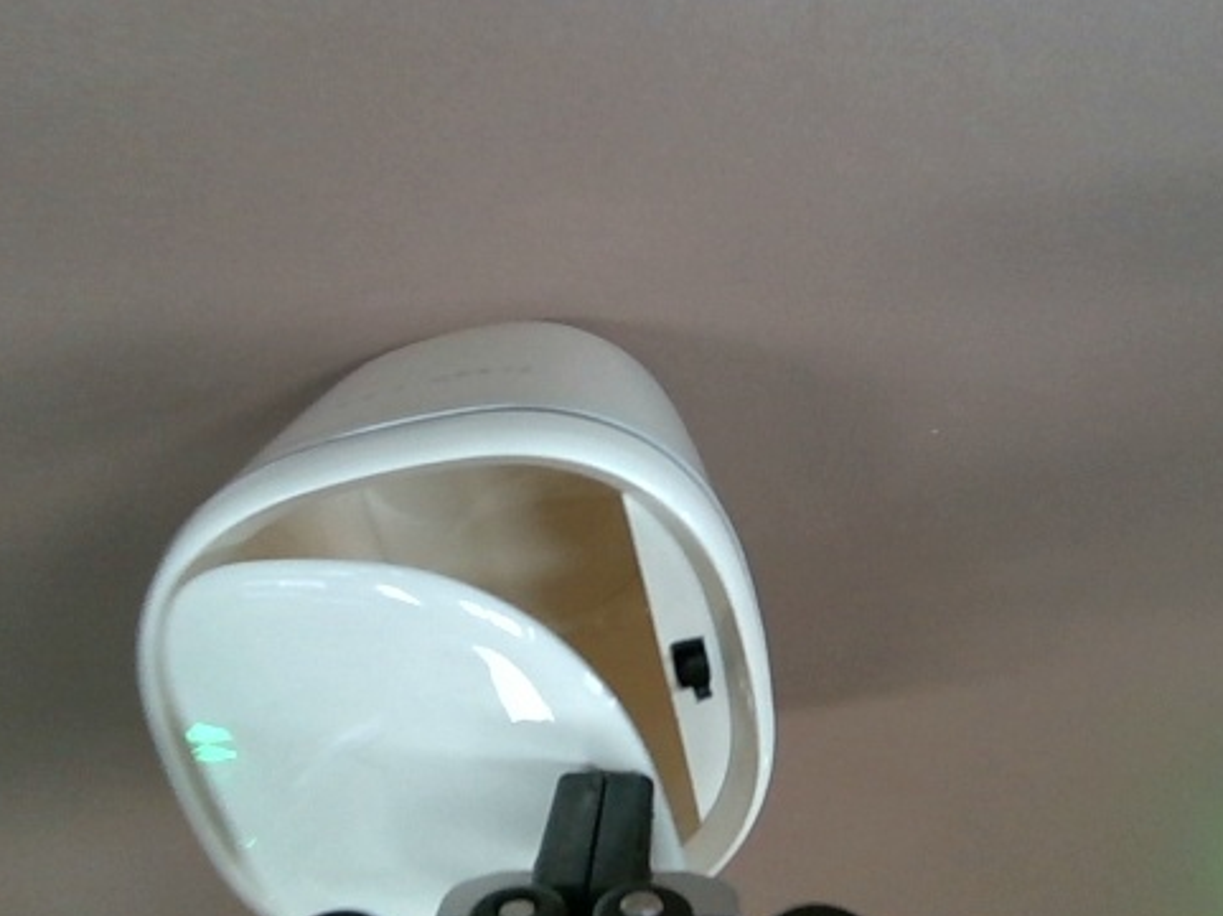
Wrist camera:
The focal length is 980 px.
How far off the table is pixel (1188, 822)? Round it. 0 inches
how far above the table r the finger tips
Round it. 7 inches
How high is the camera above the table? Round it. 12 inches
